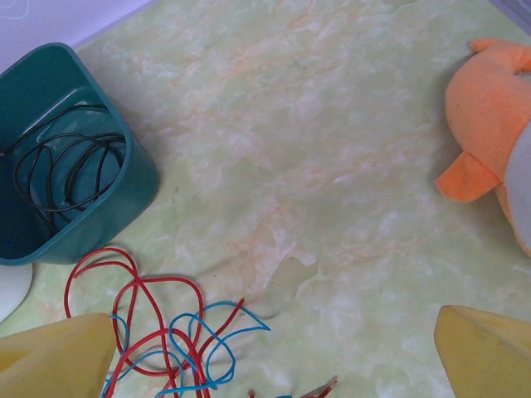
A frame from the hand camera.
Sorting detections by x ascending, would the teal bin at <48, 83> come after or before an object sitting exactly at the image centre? before
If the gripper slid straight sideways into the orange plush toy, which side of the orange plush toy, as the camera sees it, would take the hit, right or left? left
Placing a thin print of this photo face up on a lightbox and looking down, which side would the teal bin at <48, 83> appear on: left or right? left
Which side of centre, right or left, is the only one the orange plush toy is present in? right
